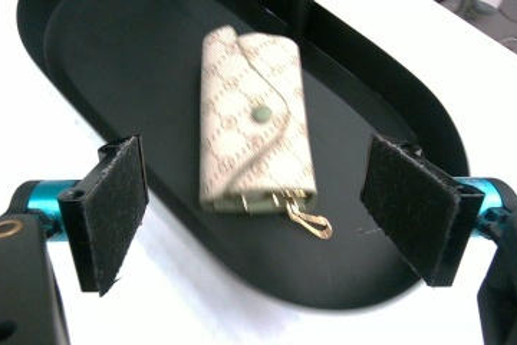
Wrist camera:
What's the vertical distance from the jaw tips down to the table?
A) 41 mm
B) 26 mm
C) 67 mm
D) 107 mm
C)
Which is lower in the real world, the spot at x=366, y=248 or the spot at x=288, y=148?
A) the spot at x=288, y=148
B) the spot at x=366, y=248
B)
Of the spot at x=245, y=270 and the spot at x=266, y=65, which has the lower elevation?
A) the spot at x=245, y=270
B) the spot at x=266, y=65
A)
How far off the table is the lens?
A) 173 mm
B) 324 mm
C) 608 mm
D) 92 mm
A)
